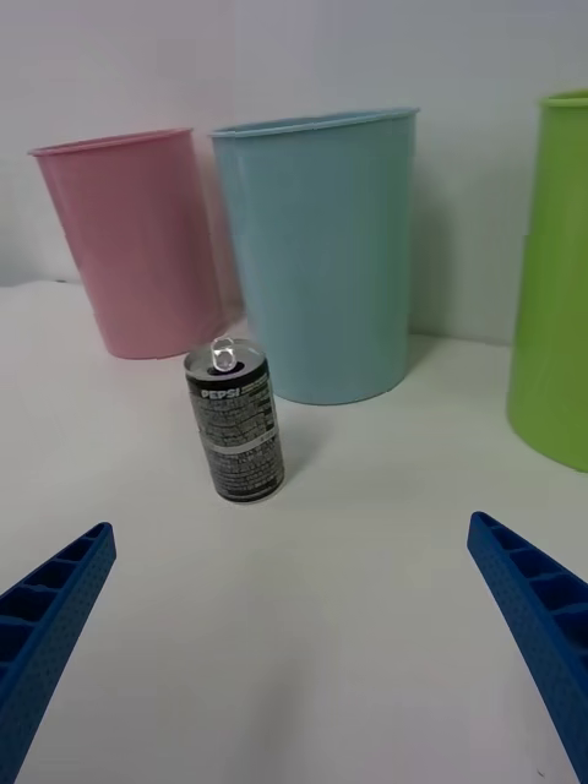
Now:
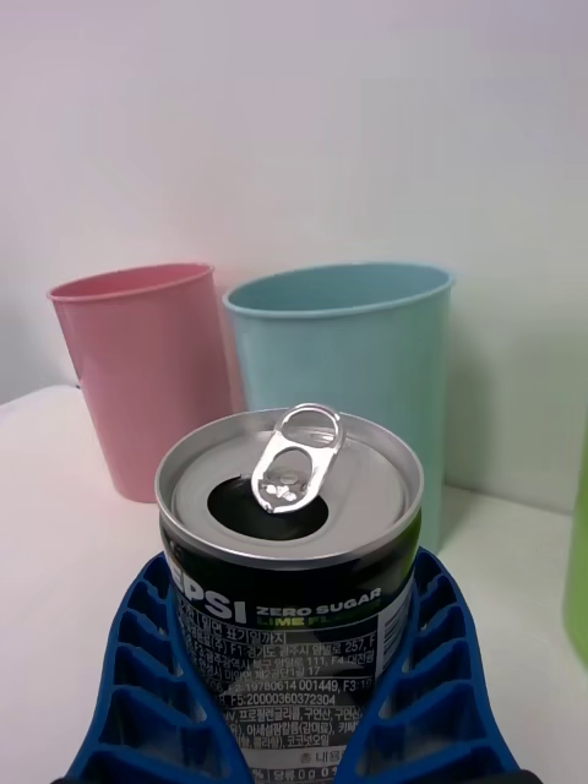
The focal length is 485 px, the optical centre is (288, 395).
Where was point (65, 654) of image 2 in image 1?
[83, 464]
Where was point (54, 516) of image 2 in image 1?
[52, 376]
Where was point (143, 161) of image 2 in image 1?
[113, 18]
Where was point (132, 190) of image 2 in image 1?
[103, 54]
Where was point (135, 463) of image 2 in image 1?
[127, 321]
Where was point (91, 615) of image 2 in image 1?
[101, 438]
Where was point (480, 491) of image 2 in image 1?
[442, 335]
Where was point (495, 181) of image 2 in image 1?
[459, 20]
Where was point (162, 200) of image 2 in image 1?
[135, 63]
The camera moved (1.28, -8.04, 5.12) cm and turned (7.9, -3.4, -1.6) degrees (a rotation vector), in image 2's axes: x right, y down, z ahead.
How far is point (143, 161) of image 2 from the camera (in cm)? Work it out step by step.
In image 1: (113, 18)
Lens distortion: too large to triangulate
Depth by eye: about 54.1 cm
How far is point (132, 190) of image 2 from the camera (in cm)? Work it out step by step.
In image 1: (103, 54)
Lens distortion: too large to triangulate
Depth by eye: about 56.9 cm
